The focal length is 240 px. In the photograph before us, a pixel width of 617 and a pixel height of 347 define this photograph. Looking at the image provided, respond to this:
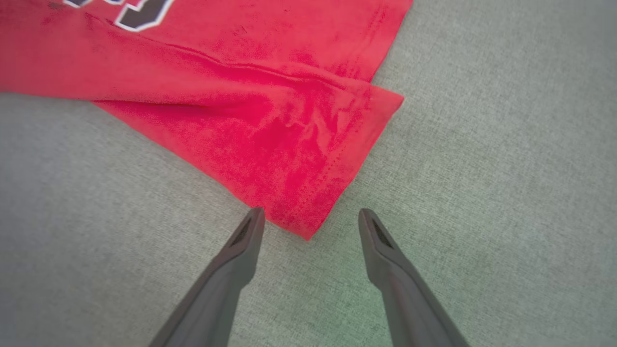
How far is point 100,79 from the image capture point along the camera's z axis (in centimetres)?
14.9

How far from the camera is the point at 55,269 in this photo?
0.14 metres

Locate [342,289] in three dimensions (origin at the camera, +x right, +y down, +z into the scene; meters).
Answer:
(0.020, 0.066, 0.135)

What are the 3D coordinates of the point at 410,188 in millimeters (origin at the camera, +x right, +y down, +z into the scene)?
(60, 8, 137)

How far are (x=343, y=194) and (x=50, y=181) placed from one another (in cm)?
18.2

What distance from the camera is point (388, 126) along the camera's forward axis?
142 mm

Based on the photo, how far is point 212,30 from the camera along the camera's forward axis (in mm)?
153

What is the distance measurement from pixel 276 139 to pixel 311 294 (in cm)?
9.1

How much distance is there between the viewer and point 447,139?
142 mm

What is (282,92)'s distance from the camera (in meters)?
0.14

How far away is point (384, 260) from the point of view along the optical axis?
0.257 feet

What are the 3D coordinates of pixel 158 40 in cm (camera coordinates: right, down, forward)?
(-9.8, -8.9, 15.2)

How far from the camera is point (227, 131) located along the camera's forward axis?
0.14 meters

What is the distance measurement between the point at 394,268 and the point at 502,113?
5.31 inches

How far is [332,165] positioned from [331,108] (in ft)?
0.11

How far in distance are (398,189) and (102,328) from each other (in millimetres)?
193

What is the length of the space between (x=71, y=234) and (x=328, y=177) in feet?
0.52

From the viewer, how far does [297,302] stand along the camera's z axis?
0.442 feet
